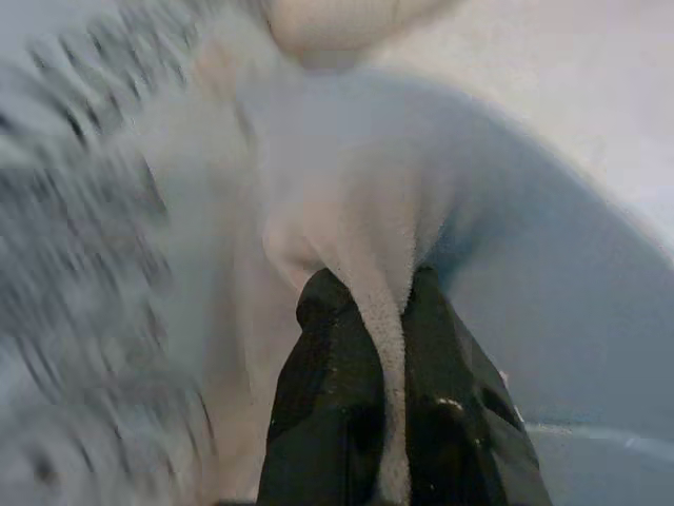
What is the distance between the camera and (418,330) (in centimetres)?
6.8

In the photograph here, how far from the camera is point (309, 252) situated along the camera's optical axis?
81 mm

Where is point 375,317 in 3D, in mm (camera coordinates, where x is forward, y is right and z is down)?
(68, 6, 10)

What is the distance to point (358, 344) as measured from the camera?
6.3 centimetres

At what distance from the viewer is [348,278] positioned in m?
0.071

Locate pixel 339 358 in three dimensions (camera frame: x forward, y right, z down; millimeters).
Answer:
(61, 0, 15)

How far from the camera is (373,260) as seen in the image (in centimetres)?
7.3

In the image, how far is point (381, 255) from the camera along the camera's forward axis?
76mm

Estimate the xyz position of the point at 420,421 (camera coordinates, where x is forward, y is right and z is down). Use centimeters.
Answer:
(5.7, 1.1, 2.2)

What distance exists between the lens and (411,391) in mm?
59

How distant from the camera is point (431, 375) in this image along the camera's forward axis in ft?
0.199

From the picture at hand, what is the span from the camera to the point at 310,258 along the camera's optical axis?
8.1 centimetres
